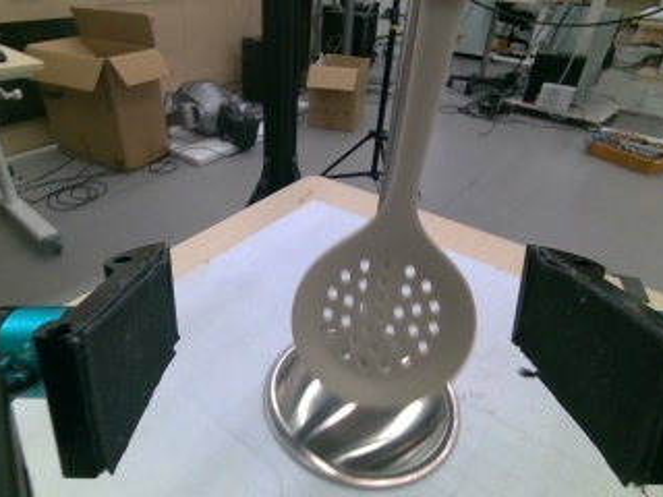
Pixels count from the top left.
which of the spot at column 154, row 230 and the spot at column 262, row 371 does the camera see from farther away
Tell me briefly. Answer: The spot at column 154, row 230 is further.
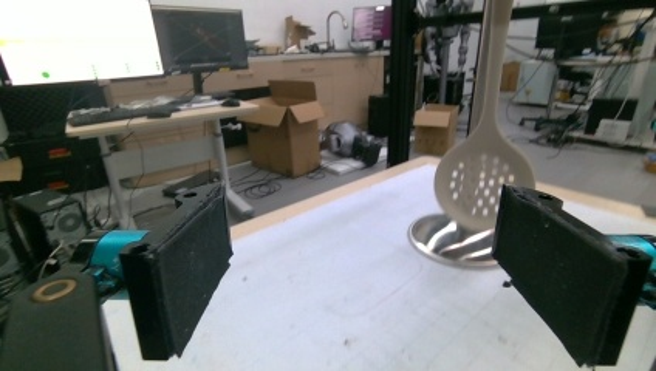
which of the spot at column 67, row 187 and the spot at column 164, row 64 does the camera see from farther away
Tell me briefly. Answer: The spot at column 67, row 187 is further.
